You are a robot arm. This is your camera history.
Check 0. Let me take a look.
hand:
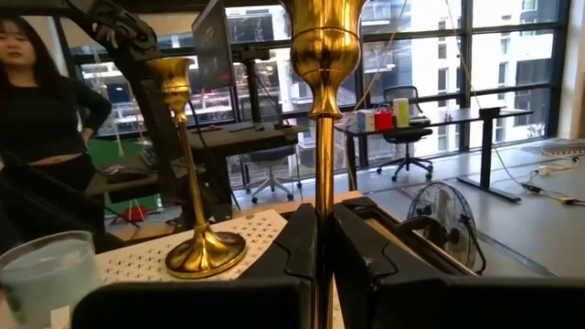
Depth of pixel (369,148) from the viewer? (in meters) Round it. 3.3 m
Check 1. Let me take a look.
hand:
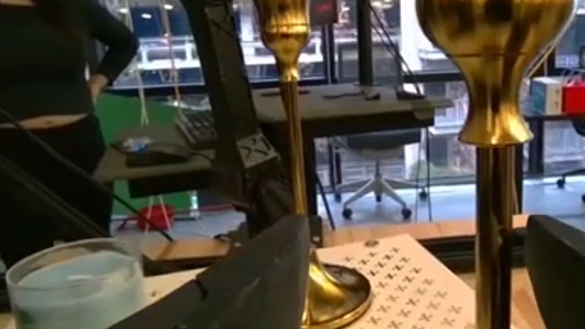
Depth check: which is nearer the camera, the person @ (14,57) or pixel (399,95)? pixel (399,95)
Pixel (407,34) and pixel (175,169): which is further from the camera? pixel (407,34)
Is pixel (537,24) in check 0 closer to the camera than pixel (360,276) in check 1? no
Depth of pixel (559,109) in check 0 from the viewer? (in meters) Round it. 3.9 m
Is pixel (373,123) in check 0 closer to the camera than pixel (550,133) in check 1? yes
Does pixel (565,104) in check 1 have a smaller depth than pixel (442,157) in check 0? yes
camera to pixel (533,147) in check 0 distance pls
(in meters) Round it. 3.6 m
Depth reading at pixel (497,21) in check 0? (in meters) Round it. 3.6 m
